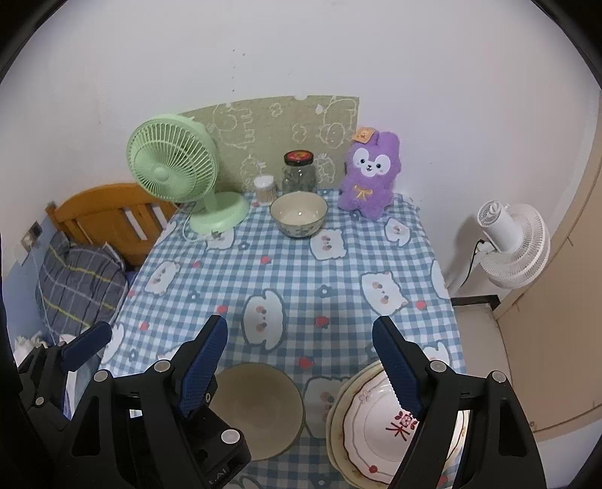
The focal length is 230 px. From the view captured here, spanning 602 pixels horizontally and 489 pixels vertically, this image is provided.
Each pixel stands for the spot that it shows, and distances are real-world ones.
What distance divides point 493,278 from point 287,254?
2.083 feet

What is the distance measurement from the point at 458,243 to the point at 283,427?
890 mm

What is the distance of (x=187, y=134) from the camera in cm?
33.8

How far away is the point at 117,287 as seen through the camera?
758mm

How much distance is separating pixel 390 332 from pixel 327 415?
272 mm

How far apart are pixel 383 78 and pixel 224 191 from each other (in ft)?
1.780

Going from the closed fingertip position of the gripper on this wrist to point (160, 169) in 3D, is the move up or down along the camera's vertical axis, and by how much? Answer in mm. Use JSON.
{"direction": "up", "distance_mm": 208}

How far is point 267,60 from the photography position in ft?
1.265

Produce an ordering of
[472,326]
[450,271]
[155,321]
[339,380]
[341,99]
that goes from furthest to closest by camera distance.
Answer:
1. [472,326]
2. [450,271]
3. [341,99]
4. [155,321]
5. [339,380]

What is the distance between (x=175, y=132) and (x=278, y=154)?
30.8 centimetres

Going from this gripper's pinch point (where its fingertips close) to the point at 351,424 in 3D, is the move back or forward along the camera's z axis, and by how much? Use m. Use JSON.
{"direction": "forward", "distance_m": 0.103}

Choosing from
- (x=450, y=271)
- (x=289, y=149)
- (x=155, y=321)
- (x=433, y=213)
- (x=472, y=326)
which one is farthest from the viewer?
(x=472, y=326)

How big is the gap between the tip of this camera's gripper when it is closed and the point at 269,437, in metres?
0.199

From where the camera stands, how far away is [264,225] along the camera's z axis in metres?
0.567

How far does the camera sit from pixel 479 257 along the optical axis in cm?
58.3

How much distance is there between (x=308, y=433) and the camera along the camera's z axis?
265 mm

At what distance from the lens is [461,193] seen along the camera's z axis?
60.2 centimetres

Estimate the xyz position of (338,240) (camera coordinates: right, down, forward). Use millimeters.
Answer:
(89, -39, 516)

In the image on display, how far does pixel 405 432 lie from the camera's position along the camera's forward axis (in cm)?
22.9

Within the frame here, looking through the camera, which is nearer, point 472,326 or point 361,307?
point 361,307

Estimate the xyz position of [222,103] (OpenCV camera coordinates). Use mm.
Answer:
(-193, -391, 469)

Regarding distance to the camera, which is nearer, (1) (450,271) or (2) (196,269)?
(2) (196,269)

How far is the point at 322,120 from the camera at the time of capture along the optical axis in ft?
1.649

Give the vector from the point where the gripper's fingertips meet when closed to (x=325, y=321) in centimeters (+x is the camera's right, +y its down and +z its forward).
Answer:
(4.4, 7.3, 26.2)

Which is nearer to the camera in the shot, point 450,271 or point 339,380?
point 339,380

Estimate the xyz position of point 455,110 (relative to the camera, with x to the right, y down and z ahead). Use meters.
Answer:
(0.413, -0.391, 0.412)

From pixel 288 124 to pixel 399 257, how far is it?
1.369ft
